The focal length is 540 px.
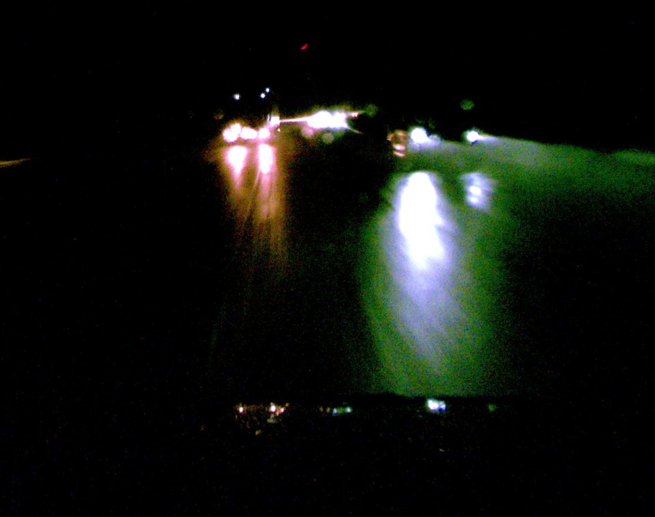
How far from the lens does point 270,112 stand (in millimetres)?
36406

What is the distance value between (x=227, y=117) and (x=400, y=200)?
42.1m

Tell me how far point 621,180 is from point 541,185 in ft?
6.62

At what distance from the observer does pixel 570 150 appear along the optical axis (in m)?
15.7

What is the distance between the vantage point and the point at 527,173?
16020mm

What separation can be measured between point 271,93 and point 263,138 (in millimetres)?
5125

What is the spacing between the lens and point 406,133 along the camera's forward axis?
65.3 ft

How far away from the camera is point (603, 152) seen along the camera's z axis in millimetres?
14211

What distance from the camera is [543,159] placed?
17024 millimetres

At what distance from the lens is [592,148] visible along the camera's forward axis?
14517 millimetres

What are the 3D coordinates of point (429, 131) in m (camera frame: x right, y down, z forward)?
(3.88, -4.73, 20.07)

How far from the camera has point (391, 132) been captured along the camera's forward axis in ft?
66.0

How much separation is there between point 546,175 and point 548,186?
232cm

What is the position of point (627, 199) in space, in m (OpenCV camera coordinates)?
(5.76, -1.18, 10.96)

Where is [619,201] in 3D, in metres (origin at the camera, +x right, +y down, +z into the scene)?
(5.42, -1.10, 10.57)

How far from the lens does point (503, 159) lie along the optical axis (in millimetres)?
20039
